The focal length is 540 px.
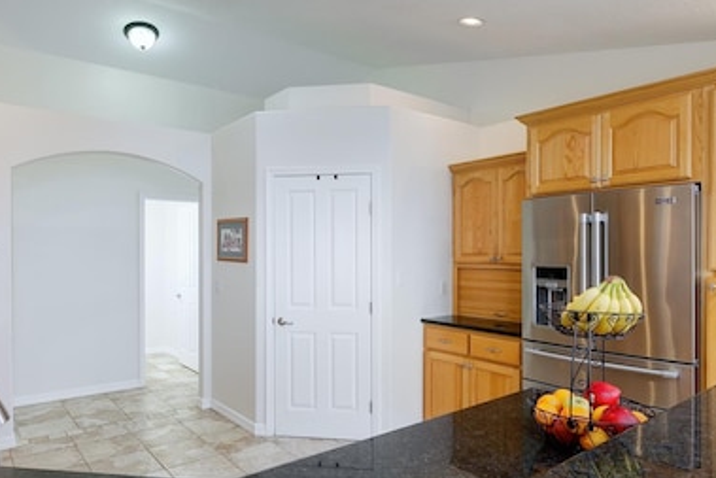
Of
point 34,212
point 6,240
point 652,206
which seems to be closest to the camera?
point 652,206

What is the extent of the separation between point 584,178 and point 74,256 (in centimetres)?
444

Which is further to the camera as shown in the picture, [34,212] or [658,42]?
[34,212]

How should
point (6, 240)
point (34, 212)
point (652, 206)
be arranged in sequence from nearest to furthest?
point (652, 206), point (6, 240), point (34, 212)

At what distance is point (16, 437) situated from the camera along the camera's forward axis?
3808 mm

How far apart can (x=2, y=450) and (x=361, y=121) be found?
3.50m

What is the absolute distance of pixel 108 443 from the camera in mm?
3819

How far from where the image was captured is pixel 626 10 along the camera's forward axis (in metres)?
3.22

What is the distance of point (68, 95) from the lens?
4.56 metres

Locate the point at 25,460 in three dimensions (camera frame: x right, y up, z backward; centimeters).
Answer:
(-226, -150, -341)

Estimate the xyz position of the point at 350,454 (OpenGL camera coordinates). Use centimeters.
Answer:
(-2, -54, -131)

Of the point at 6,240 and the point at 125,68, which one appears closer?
the point at 6,240

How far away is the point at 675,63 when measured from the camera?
3.71 metres

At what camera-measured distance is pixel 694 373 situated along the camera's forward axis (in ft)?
8.99

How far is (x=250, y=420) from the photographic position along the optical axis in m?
4.11

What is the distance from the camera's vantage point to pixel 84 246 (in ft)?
16.6

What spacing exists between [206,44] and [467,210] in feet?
8.63

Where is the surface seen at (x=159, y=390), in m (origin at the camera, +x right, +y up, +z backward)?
(-2.06, -1.56, -5.32)

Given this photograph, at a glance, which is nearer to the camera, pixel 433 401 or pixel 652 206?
pixel 652 206

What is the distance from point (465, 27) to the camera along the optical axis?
3715 mm

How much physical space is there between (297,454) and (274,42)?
337 cm

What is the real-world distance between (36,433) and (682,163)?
4.67 m

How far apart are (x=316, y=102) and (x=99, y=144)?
1.74 m
